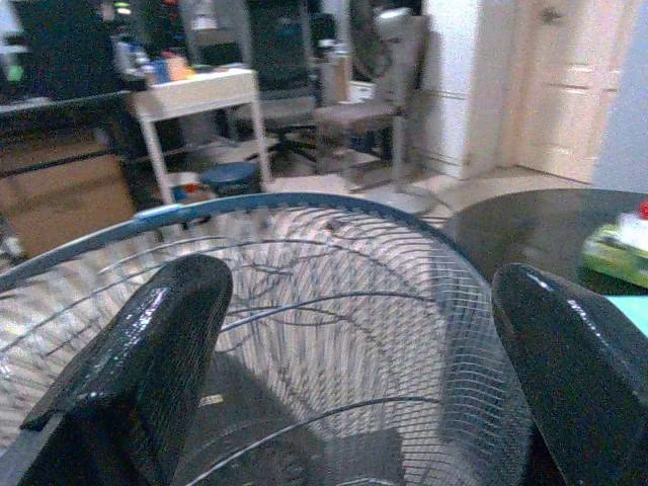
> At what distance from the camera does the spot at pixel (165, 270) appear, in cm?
8.5 centimetres
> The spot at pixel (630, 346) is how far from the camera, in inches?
2.6 inches
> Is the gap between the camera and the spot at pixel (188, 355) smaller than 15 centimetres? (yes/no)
yes
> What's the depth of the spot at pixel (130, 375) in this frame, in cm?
6.0 centimetres
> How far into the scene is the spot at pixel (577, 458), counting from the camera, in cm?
7.2 centimetres
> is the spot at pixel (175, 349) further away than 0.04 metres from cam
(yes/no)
yes
